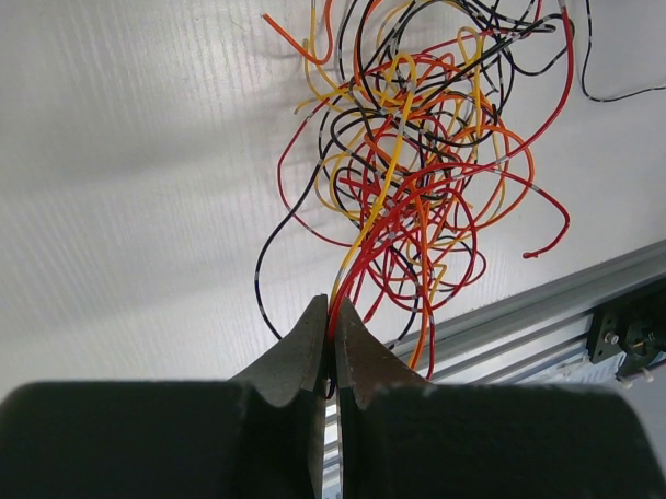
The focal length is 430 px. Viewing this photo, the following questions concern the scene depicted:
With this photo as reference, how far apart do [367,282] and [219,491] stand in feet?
0.830

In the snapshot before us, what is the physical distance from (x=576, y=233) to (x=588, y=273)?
5.6cm

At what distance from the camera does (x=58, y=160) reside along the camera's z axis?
184mm

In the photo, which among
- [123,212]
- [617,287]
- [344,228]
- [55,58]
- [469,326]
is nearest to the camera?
[55,58]

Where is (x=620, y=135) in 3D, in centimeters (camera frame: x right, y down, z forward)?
(20.9, -8.3, 30.8)

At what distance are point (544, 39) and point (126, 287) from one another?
0.905 ft

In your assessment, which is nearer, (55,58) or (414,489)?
(414,489)

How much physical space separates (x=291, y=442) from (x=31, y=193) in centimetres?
19.5

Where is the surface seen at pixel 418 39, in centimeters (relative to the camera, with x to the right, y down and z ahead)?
(4.4, -10.9, 22.2)

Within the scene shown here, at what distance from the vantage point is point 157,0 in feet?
0.572

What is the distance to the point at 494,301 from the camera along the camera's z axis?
0.334 m

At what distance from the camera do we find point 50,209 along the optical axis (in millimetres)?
190

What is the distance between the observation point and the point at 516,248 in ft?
1.044

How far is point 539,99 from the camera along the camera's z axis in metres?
0.267

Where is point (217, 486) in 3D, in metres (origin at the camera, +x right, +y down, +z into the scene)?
(-0.007, 0.015, 0.026)

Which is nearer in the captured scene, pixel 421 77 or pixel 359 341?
pixel 359 341

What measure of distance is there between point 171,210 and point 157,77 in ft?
0.204

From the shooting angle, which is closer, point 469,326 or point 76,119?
point 76,119

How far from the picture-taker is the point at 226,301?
24.4cm

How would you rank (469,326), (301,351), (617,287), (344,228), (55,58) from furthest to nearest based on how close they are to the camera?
(617,287) → (469,326) → (344,228) → (55,58) → (301,351)

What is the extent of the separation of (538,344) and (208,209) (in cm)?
32.0

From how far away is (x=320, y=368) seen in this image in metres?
0.084

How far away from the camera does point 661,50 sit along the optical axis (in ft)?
0.933
